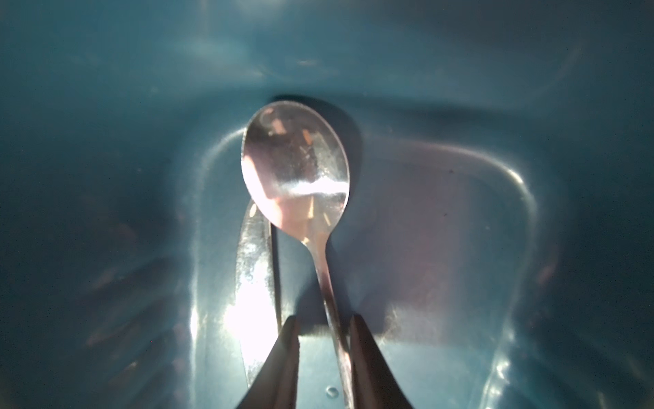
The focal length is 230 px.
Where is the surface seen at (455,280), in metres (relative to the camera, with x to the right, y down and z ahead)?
(0.049, 0.027, 0.090)

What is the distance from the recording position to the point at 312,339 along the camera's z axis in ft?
0.327

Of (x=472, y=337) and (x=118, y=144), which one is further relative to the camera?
(x=472, y=337)

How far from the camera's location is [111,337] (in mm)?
71

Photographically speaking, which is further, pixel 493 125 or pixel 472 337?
pixel 472 337

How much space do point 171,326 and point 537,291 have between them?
14.1cm

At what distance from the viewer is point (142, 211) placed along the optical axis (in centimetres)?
7.2

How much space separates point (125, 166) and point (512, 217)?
0.123 meters

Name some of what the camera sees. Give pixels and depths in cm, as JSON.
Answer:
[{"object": "knife", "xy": [254, 265], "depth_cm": 9.2}]

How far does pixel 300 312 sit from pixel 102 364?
6.3 cm

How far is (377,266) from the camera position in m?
0.091

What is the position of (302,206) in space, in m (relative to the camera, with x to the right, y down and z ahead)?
(-0.009, 0.001, 0.083)

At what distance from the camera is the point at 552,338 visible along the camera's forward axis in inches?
3.26

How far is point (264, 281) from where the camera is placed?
0.093 m

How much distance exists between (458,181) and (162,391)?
0.141 m

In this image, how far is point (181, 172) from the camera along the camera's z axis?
0.258 ft

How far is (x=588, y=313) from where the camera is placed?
7.4 cm
